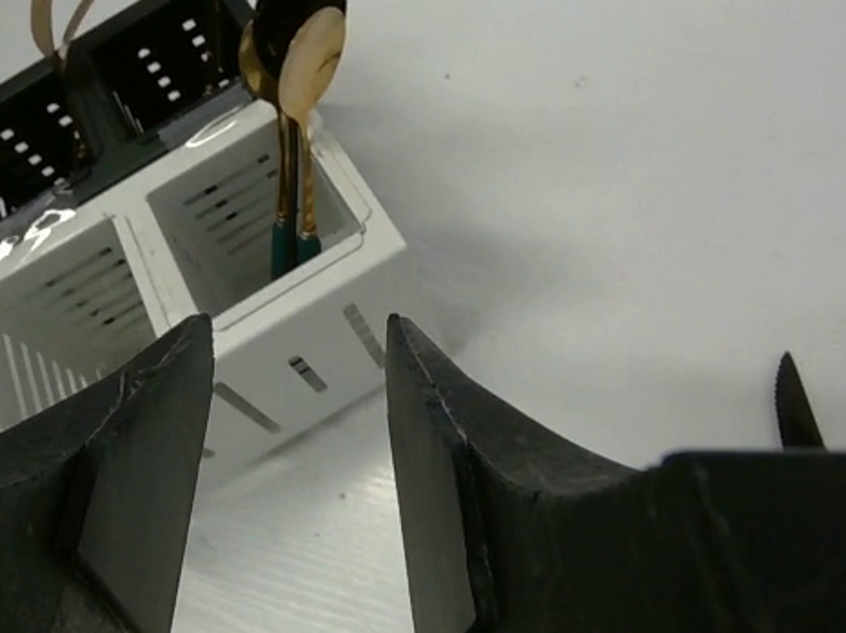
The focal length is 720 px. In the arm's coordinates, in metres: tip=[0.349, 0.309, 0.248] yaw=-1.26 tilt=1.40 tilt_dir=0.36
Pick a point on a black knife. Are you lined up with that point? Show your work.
Black knife: pixel (792, 409)
Spot straight below the gripper: (456, 512)
Offset right in the picture ≈ 0.157 m
Offset up in the picture ≈ 0.038 m
Picture right, in the arm's axes = (cos(yaw), sin(yaw)) = (cos(-1.26), sin(-1.26)) = (0.306, -0.952)
Picture up, in the arm's axes = (-sin(yaw), cos(yaw)) = (0.952, 0.306)
Move = offset right · picture right + offset up · picture up = 0.157 · (0.306, -0.952) + 0.038 · (0.952, 0.306) = (0.084, -0.138) m
Target = tip + move = (0.349, 0.309) + (0.084, -0.138) = (0.433, 0.171) m
Length of the move = √(0.084² + (-0.138)²) = 0.162 m
Lined up (within 0.02 m)? 0.162 ≥ 0.02, so no
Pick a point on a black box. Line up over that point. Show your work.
Black box: pixel (144, 86)
Spot straight below the gripper: (456, 512)
Offset right in the picture ≈ -0.144 m
Offset up in the picture ≈ 0.223 m
Picture right, in the arm's axes = (cos(yaw), sin(yaw)) = (cos(-1.26), sin(-1.26)) = (0.306, -0.952)
Picture up, in the arm's axes = (-sin(yaw), cos(yaw)) = (0.952, 0.306)
Move = offset right · picture right + offset up · picture up = -0.144 · (0.306, -0.952) + 0.223 · (0.952, 0.306) = (0.168, 0.205) m
Target = tip + move = (0.349, 0.309) + (0.168, 0.205) = (0.517, 0.514) m
Length of the move = √(0.168² + 0.205²) = 0.265 m
Already lined up (within 0.02 m)? 0.265 ≥ 0.02, so no
